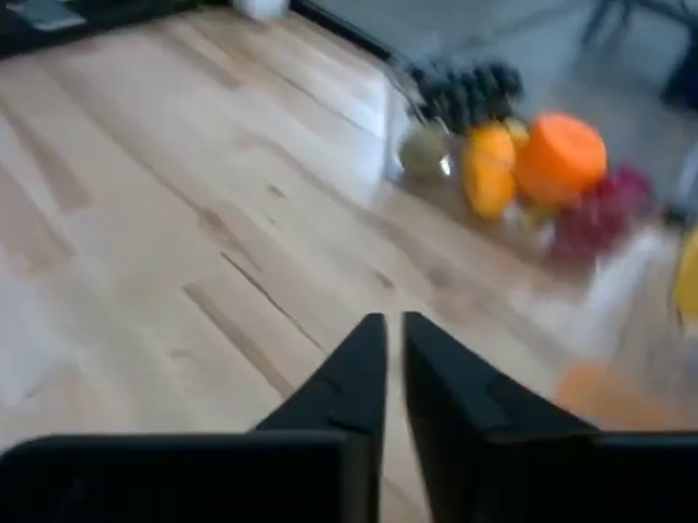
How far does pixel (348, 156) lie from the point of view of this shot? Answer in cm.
49.7 centimetres

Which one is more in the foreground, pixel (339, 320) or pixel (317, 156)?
pixel (339, 320)

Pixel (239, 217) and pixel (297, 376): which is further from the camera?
pixel (239, 217)

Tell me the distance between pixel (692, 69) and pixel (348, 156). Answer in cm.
253.2 centimetres

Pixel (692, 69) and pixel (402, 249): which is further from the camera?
pixel (692, 69)

